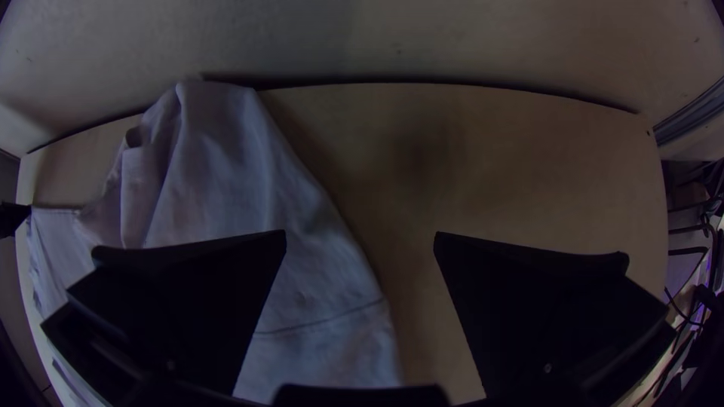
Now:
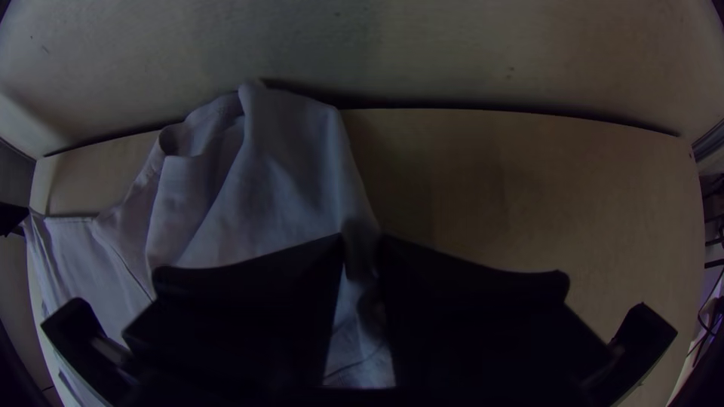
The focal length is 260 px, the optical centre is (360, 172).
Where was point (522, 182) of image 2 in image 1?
[401, 147]
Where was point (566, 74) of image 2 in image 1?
[460, 44]
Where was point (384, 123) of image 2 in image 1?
[279, 102]
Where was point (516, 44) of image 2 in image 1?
[391, 21]
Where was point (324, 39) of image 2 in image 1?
[228, 38]
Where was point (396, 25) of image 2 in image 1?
[277, 20]
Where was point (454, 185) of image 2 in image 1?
[331, 150]
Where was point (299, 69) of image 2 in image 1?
[216, 63]
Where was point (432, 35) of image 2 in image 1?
[309, 23]
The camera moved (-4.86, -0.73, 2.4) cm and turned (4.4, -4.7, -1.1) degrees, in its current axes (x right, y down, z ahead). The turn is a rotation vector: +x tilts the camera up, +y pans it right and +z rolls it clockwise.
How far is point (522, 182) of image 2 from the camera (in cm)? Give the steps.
Same point in image 1: (401, 147)
Lens distortion: too large to triangulate
Depth ~ 11.4 cm
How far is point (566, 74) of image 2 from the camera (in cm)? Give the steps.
Same point in image 1: (460, 44)
Lens distortion: too large to triangulate
Depth ~ 10.8 cm
